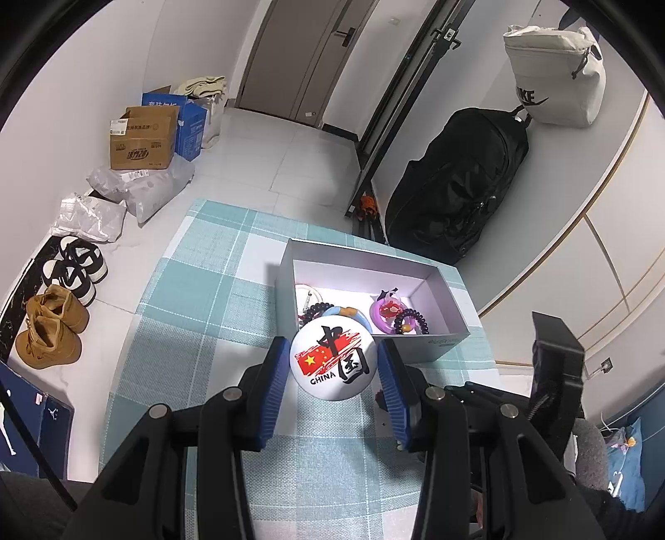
(1) Tell me the distance between the worktop at pixel (199,291) and the black backpack at pixel (457,187). Use cm. Leave out the unit.
Solution: 49.6
(2) Tell me the distance between the round badge at pixel (333,359) and the surface at (319,433). Use cm. Leave out the unit.
Solution: 10.8
(3) Tell me the distance between the surface at (243,153) and the surface at (279,376). Use cm. Leave out the unit.
Solution: 153.2
(4) Tell me the distance between the surface at (485,364) and the surface at (381,145). Use cm. Leave out the unit.
Solution: 90.4
(5) Tell me the distance between the surface at (306,96) and the surface at (272,454). Use cm. Leave out the unit.
Solution: 249.3
(6) Find the distance between the round badge at pixel (333,359) and the camera. Use cm. Leave out the unit.
Solution: 11.5
(7) I want the one farther from the camera, the worktop at pixel (199,291) or the black backpack at pixel (457,187).
Solution: black backpack
